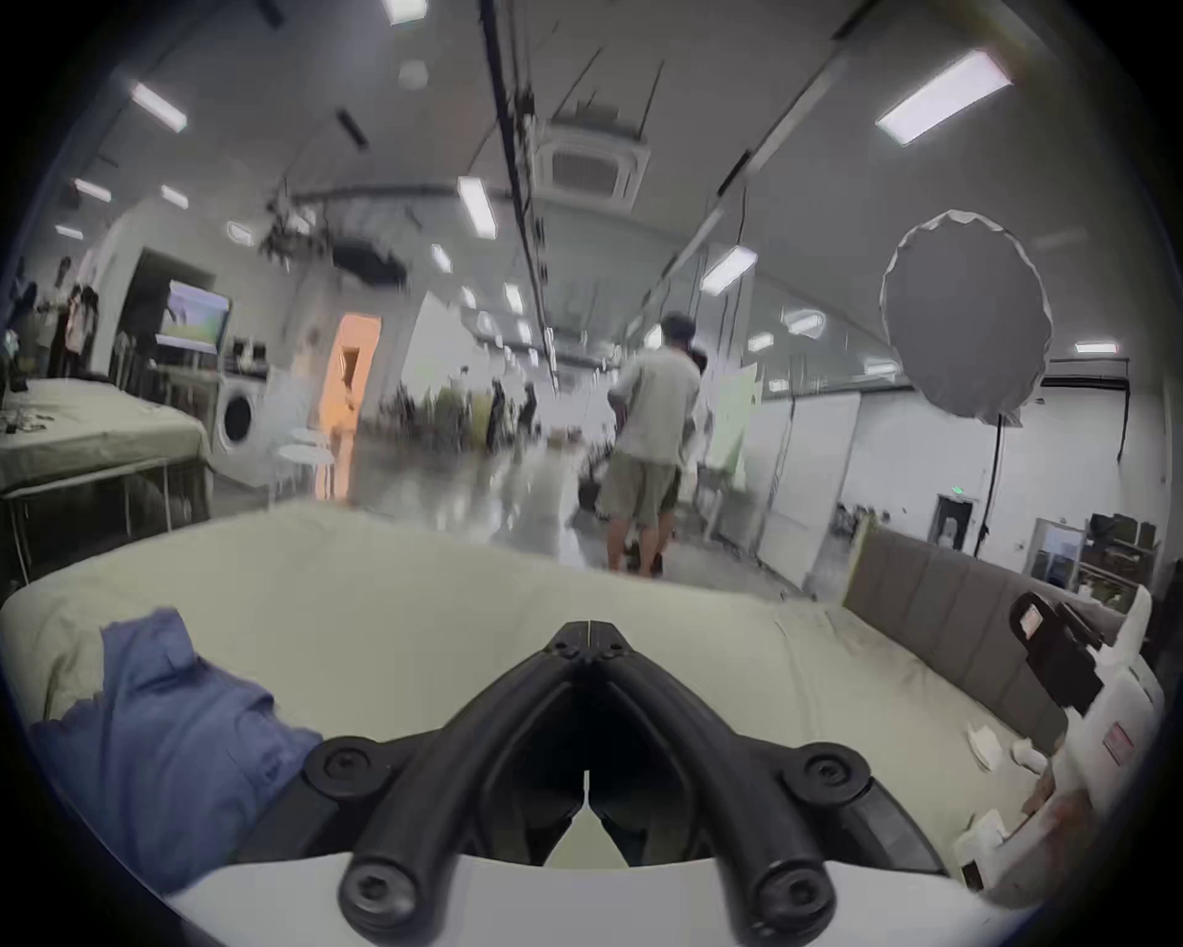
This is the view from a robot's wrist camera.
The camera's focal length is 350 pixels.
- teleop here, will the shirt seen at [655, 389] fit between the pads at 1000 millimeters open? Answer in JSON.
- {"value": true}
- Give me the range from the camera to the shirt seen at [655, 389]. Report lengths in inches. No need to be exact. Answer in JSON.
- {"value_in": 75}
